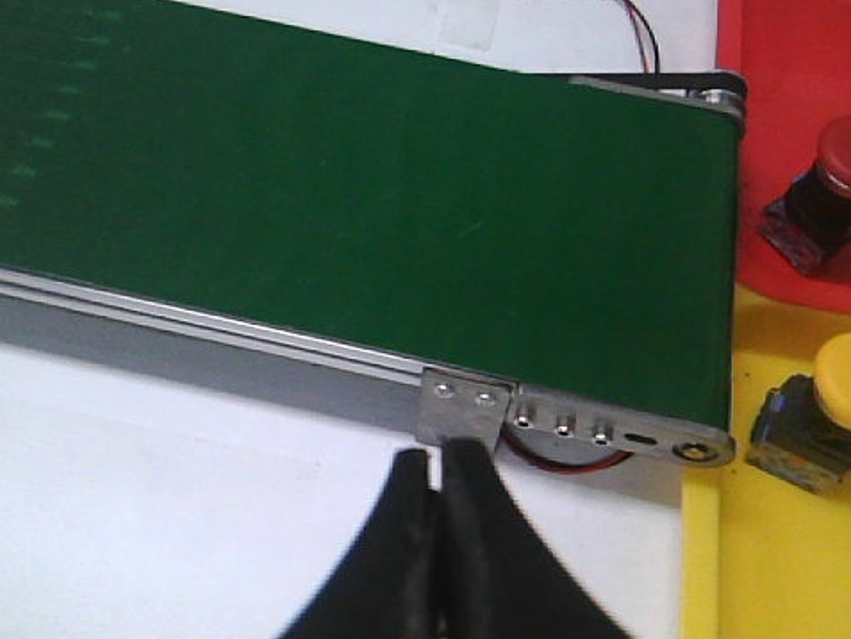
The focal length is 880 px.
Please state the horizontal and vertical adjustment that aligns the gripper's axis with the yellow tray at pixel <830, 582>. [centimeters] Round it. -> right 15cm, down 17cm
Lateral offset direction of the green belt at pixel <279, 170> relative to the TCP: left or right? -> left
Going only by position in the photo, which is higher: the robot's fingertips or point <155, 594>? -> the robot's fingertips
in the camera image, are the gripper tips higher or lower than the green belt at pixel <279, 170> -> lower
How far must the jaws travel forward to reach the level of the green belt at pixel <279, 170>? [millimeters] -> 246mm
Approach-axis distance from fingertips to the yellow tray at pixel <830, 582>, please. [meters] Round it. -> 0.19m
